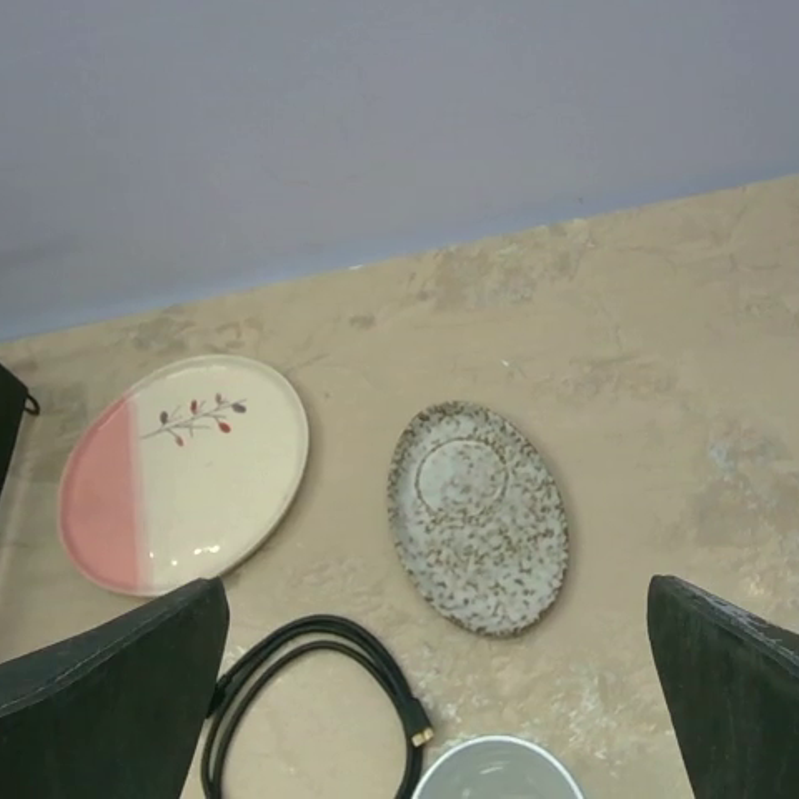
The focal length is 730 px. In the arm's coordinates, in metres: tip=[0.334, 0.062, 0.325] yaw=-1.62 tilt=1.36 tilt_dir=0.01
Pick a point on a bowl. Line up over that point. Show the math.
Bowl: pixel (495, 766)
Where the gripper would land: (547, 762)
Gap right in the picture ≈ -0.025 m
Gap up in the picture ≈ 0.002 m
Picture right, in the arm's axes = (cos(yaw), sin(yaw)) = (cos(-1.62), sin(-1.62)) = (-0.049, -0.999)
Picture up, in the arm's axes = (-sin(yaw), cos(yaw)) = (0.999, -0.049)
Move = gap right × picture right + gap up × picture up = -0.025 × (-0.049, -0.999) + 0.002 × (0.999, -0.049) = (0.003, 0.025) m
Goal = tip + move = (0.334, 0.062) + (0.003, 0.025) = (0.337, 0.087) m
Distance to move = √(0.003² + 0.025²) = 0.025 m
Lined up before the move (within 0.02 m)? 0.025 ≥ 0.02, so no
